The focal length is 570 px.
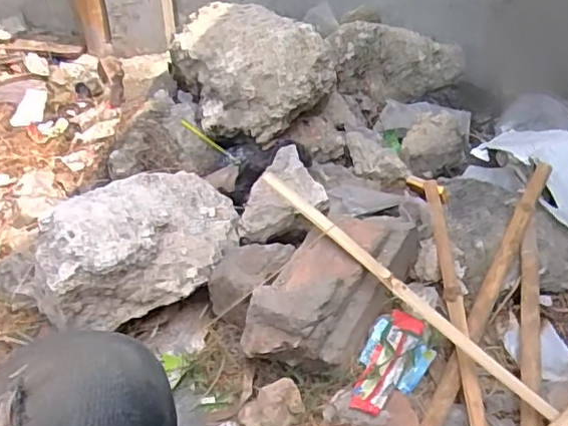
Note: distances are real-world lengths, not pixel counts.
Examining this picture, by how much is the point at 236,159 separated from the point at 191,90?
0.789ft

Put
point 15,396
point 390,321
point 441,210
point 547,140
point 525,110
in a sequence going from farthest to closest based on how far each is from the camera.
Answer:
point 525,110 > point 547,140 > point 441,210 > point 390,321 > point 15,396

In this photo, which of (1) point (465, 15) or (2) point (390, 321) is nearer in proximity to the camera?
(2) point (390, 321)

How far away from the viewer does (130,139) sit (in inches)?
46.99

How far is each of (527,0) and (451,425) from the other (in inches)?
40.67

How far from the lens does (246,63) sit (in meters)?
1.20

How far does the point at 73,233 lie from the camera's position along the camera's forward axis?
86.3cm

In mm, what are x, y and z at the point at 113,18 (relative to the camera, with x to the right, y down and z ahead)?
(-455, -522, 1568)

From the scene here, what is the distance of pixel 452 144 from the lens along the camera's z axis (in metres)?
1.21

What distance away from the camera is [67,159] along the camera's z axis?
1319 mm

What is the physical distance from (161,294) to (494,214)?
653mm

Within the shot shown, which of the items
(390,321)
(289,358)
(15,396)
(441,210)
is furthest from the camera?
(441,210)

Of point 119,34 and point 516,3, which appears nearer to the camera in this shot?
point 516,3

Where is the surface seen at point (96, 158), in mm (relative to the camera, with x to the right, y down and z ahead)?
(-420, -121, 1311)

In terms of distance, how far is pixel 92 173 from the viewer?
4.079 ft

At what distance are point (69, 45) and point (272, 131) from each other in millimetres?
744

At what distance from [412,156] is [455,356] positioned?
1.646 ft

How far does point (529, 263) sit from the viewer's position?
99.8cm

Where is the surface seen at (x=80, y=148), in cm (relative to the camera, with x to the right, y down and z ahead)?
(-47.2, -14.9, 135.7)

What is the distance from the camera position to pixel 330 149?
1.27m

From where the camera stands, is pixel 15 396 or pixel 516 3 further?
pixel 516 3

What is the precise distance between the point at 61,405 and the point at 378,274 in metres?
0.62

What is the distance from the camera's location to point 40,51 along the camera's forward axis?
1575 millimetres
